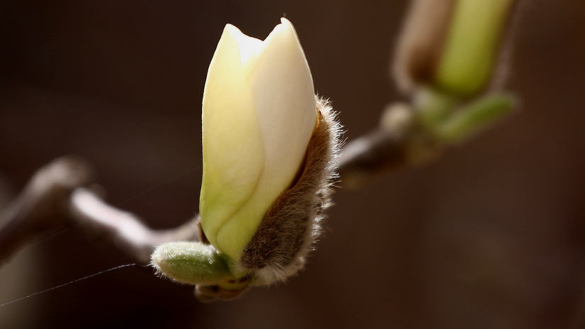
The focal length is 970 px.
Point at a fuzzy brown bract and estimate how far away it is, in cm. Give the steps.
Pixel: (296, 209)
Edge pixels: (261, 283), (335, 113)
Apparent span = √((335 − 261)² + (283 − 113)²) = 185 px
Actual span ≈ 2.3 cm
Depth = focal length × actual span / apparent span = 970 × 2.3 / 185 = 12.1 cm
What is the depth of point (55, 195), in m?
0.142
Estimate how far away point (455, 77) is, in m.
0.165
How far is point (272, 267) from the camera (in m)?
0.122
